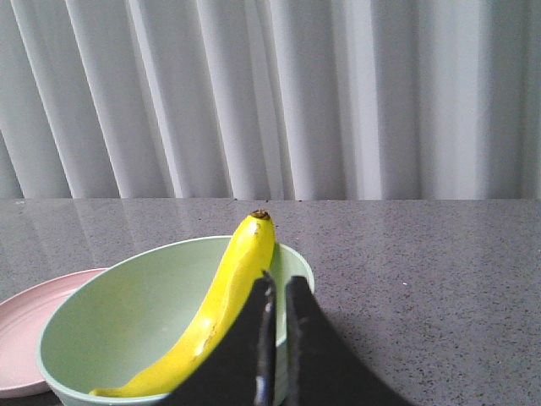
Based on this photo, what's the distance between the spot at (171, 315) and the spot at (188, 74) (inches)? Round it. 19
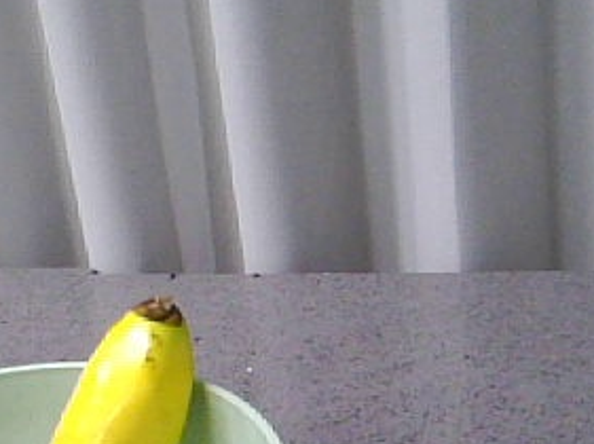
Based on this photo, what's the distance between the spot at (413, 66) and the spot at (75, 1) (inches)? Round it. 9
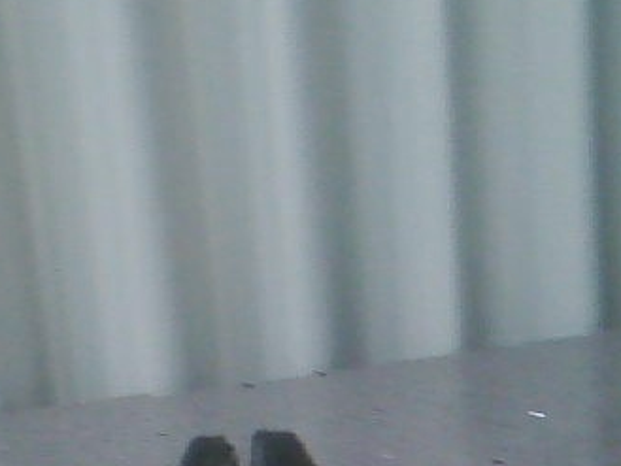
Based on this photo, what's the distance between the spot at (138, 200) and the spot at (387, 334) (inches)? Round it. 10
